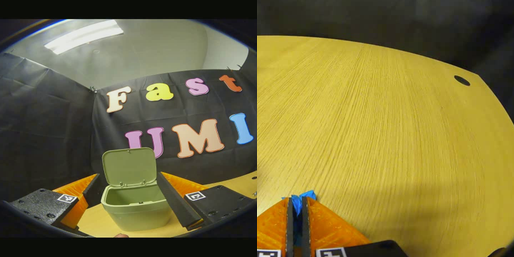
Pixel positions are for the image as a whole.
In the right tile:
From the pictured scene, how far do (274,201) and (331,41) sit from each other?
21.34 inches

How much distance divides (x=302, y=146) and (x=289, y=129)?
3.4 cm

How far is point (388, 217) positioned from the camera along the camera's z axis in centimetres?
16.0

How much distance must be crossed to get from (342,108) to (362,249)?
0.716 ft

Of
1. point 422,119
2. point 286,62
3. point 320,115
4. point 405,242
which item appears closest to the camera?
point 405,242

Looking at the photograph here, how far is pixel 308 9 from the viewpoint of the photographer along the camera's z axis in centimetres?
48.1

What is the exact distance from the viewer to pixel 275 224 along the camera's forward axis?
0.083 m

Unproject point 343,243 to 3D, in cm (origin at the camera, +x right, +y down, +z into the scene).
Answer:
(-1.4, 6.8, 8.0)

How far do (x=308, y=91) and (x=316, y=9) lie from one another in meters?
0.450

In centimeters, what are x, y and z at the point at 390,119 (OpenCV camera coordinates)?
(0.7, -1.4, 27.0)

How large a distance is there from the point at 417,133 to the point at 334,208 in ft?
0.536

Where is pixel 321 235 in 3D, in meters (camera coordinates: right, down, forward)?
(-0.028, 0.068, 0.085)

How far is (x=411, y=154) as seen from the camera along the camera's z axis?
0.230 m

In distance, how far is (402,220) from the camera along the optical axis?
16.3 cm

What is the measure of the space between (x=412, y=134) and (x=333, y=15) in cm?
52.4

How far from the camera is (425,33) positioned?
547 mm

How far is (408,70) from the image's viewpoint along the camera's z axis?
43.7 cm

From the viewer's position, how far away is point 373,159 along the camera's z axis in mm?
206

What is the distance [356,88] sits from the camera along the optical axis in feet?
1.025

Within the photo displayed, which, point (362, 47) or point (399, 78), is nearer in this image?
point (399, 78)

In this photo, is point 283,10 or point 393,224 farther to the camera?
point 283,10

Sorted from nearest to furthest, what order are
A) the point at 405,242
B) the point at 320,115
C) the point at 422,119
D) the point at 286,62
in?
the point at 405,242 < the point at 320,115 < the point at 422,119 < the point at 286,62

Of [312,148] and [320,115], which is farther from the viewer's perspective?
[320,115]
